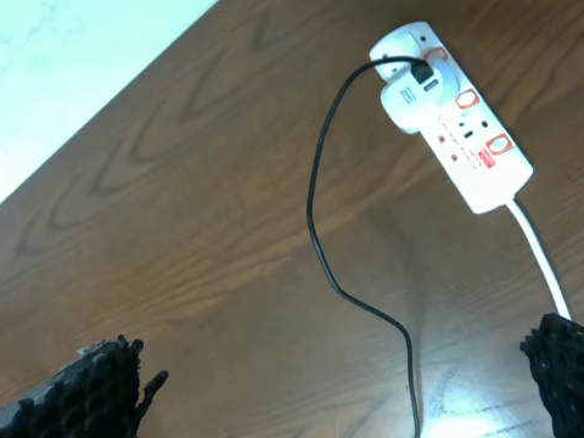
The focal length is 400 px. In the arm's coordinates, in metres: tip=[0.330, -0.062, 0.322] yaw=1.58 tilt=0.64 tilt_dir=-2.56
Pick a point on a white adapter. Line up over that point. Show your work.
White adapter: pixel (434, 104)
Going straight down, the gripper lands at: (446, 281)
Gap right in the picture ≈ 0.000 m
Gap up in the picture ≈ 0.166 m
Picture right, in the arm's axes = (cos(yaw), sin(yaw)) = (cos(1.58), sin(1.58)) = (-0.009, 1.000)
Picture up, in the arm's axes = (-sin(yaw), cos(yaw)) = (-1.000, -0.009)
Move = gap right · picture right + gap up · picture up = 0.000 · (-0.009, 1.000) + 0.166 · (-1.000, -0.009) = (-0.166, -0.001) m
Goal = tip + move = (0.330, -0.062) + (-0.166, -0.001) = (0.164, -0.063) m
Distance to move = √((-0.166)² + (-0.001)²) = 0.166 m
Already lined up (within 0.02 m)? 0.166 ≥ 0.02, so no
